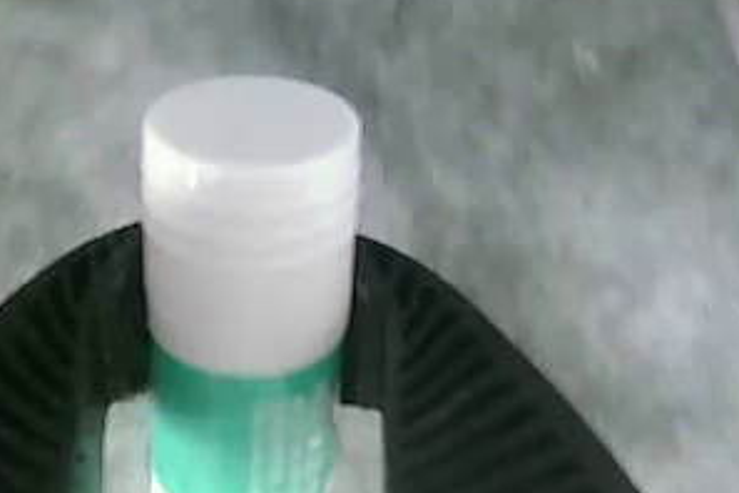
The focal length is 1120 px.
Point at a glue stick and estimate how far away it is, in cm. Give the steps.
Location: (262, 394)
Endpoints: (153, 379), (337, 379)
Apparent size = 337 − 153 = 184 px
Real size ≈ 1.9 cm
Depth = focal length × real size ÷ apparent size = 1120 × 1.9 ÷ 184 = 11.6 cm
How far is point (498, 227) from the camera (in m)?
0.148
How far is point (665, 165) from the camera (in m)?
0.139
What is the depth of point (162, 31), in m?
0.132
